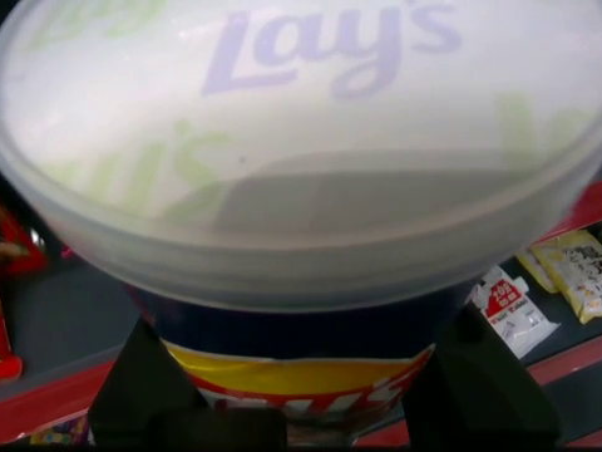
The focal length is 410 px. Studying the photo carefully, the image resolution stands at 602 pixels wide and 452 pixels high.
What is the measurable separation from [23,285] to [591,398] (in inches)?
50.62

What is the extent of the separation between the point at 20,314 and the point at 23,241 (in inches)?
4.04

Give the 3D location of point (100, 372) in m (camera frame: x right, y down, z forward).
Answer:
(-0.172, 0.126, 0.337)

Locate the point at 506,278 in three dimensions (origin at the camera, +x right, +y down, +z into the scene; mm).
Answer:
(382, 98, 798)

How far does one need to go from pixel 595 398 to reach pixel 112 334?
1212 mm

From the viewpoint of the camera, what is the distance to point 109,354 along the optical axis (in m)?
0.347

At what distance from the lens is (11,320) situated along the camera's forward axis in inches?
15.83

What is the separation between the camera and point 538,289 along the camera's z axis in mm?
828

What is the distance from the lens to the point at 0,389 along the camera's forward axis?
0.338 metres

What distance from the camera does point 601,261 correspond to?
32.99 inches

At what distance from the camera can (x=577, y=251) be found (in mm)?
862

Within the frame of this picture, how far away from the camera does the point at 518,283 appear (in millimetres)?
797

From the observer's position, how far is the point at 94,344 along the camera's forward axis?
35.9 cm

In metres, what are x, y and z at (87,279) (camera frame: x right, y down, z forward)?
(-0.234, 0.058, 0.430)

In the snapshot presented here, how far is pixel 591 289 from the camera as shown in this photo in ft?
2.597

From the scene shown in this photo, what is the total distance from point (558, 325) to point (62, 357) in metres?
0.794
